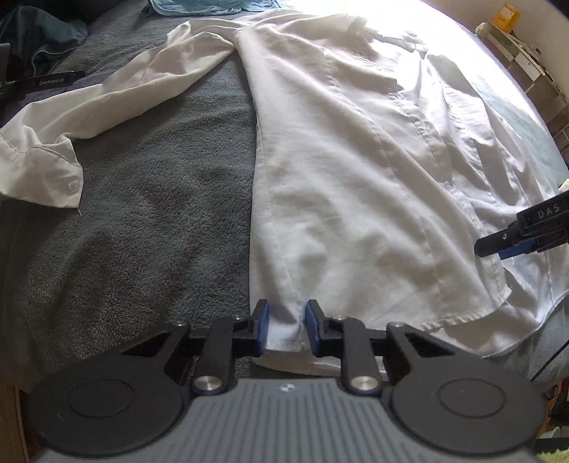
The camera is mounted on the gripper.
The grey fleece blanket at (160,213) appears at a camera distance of 172 millimeters.
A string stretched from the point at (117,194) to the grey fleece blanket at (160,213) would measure 44 millimeters.
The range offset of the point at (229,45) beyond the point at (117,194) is 83 millimeters.
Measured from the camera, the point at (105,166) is 179 millimeters away.
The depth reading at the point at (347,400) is 52 millimeters.
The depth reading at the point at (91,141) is 185 millimeters.
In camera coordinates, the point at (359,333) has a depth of 88 millimeters.
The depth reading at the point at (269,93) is 204 millimeters.
